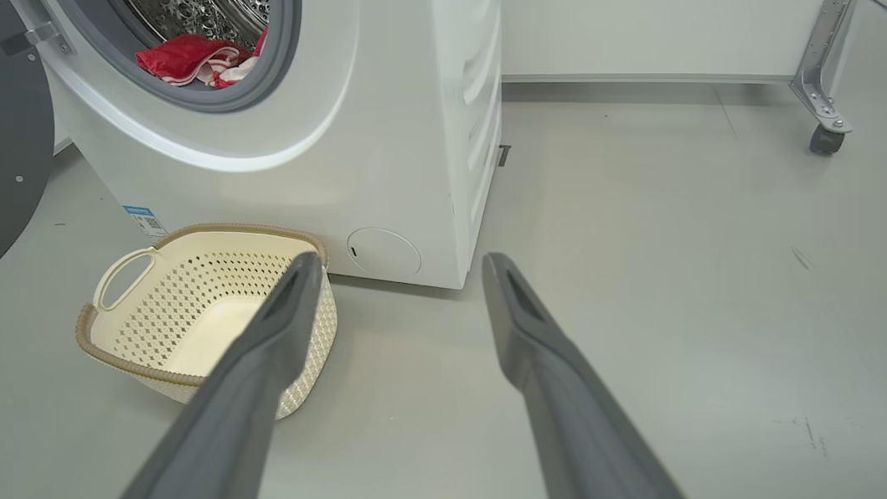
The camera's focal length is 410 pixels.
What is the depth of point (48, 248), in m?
0.880
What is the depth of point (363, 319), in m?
0.579
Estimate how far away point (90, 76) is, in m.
0.514
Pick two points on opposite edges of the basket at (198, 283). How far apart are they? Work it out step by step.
Physical size ≈ 23.6 cm
Endpoints: (115, 367), (257, 225)
Size in the image = √((257 - 115)² + (367 - 225)²) = 201 px
